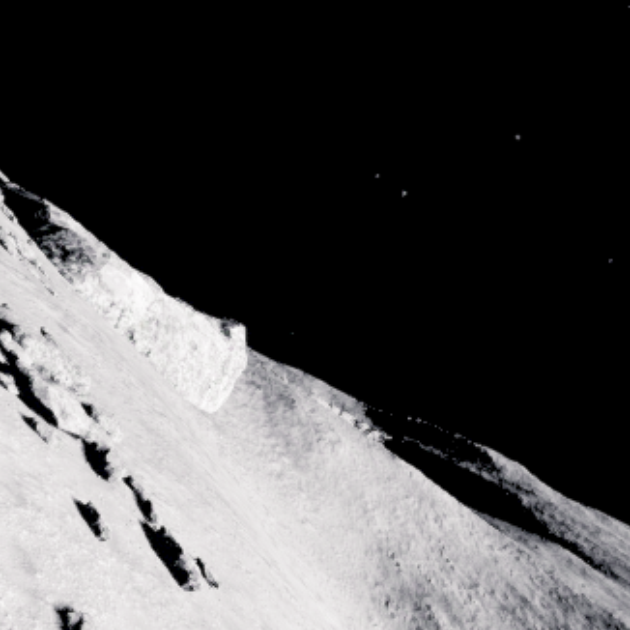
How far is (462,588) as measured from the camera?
60.5 meters

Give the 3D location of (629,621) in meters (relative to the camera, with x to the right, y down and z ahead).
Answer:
(39.87, 39.33, 82.24)

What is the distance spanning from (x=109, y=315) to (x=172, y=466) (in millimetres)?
23333

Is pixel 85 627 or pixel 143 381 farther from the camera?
pixel 143 381

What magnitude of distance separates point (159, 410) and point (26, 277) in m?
7.80

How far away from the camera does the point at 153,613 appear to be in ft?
27.4

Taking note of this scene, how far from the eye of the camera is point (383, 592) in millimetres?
49605

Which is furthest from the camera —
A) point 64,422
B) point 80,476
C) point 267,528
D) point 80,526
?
point 267,528

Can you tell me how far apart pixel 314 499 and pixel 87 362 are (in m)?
39.8

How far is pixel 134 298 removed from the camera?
133 feet

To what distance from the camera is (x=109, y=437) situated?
43.2 feet

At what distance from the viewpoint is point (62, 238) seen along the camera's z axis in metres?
38.4

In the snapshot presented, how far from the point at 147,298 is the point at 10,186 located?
1235cm

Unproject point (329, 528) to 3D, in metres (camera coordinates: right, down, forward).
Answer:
(1.01, 18.14, 52.67)

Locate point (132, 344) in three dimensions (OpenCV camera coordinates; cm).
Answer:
(-1262, 208, 4151)

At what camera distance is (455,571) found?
63625 mm

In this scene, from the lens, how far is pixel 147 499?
12155 millimetres

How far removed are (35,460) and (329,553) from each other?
42.6 m

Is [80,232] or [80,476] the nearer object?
[80,476]

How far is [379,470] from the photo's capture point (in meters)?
75.4

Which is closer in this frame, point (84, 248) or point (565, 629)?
point (84, 248)

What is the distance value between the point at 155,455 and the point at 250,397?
1949 inches

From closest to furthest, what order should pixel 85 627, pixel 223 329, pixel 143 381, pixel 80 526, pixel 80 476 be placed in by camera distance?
pixel 85 627, pixel 80 526, pixel 80 476, pixel 143 381, pixel 223 329
